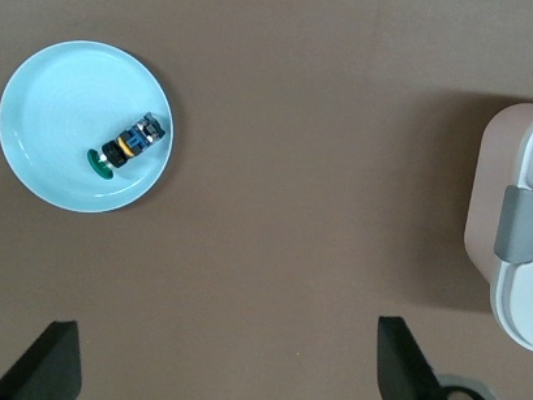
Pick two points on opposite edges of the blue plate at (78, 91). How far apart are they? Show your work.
Real size ≈ 18.4 cm
Edge pixels: (86, 42), (86, 211)
Apparent size = 211 − 42 = 169 px
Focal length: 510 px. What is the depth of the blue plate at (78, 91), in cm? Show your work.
Depth = focal length × real size ÷ apparent size = 510 × 18.4 ÷ 169 = 55.5 cm
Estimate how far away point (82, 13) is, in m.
0.533
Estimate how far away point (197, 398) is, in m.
0.610
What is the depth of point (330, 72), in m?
0.548
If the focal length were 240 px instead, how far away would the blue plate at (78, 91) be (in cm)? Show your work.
Depth = focal length × real size ÷ apparent size = 240 × 18.4 ÷ 169 = 26.1 cm
